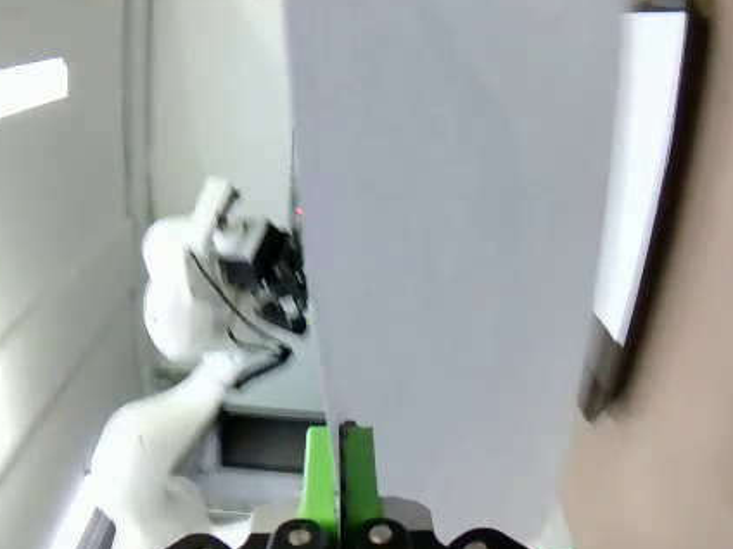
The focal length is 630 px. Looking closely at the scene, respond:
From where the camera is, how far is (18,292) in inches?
111.38

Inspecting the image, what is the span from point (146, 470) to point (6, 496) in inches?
98.47

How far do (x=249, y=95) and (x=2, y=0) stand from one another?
234.1cm

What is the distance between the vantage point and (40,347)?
3131mm

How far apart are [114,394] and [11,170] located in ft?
7.21

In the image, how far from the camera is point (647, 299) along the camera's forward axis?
0.49 metres

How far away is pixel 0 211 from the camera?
2602 mm

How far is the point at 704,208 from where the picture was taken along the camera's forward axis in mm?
410

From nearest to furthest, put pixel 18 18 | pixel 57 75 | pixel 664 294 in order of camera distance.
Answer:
pixel 664 294 < pixel 18 18 < pixel 57 75

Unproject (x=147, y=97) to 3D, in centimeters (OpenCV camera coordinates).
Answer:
(-167.6, -137.2, 448.3)

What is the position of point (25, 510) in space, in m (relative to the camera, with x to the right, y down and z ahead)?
(-1.823, 1.276, 2.839)

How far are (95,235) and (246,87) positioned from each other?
5.241 feet

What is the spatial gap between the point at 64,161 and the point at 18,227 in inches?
25.51

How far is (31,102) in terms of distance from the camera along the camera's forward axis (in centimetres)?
279.3

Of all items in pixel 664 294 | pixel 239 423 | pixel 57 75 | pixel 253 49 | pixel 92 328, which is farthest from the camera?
pixel 239 423

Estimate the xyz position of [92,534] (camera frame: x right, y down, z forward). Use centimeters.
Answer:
(-174.7, 168.1, 350.8)

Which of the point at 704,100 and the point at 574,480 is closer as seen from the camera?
the point at 704,100

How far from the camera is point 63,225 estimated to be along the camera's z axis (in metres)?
3.36

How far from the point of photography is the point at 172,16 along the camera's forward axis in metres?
4.33

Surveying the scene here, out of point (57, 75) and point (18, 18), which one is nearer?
point (18, 18)

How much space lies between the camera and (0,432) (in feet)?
8.72

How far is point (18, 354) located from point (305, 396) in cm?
314.1

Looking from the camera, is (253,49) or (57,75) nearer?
(57,75)
